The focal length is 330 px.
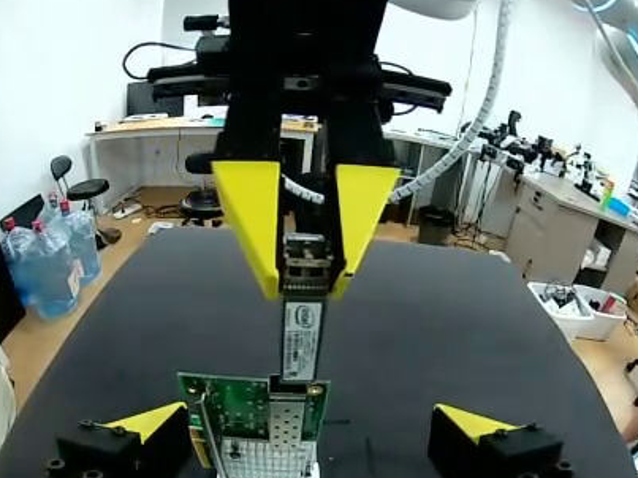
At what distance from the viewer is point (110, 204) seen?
255.3cm

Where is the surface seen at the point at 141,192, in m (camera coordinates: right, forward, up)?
(-1.694, 2.881, 0.500)

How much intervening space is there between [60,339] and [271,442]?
5.263 ft

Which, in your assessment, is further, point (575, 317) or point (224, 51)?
point (575, 317)

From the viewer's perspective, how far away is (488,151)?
209.3 cm

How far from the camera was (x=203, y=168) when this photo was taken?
193.0 centimetres

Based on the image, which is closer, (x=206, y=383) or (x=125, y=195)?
(x=206, y=383)

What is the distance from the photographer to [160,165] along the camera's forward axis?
9.594 ft

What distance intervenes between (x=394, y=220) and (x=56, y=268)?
2433mm

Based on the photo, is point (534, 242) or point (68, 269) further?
point (534, 242)

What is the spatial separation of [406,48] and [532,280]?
6.725 feet

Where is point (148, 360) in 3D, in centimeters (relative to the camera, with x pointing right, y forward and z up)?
(-18.0, 30.0, -12.2)

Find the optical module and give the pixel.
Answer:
(301, 330)

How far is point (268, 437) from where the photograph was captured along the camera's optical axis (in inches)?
5.55

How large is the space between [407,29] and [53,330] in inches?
126.39

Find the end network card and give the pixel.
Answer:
(254,413)

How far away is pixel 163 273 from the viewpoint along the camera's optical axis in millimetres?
445

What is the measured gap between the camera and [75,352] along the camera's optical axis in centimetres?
28.6

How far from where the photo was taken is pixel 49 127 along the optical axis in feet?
5.502
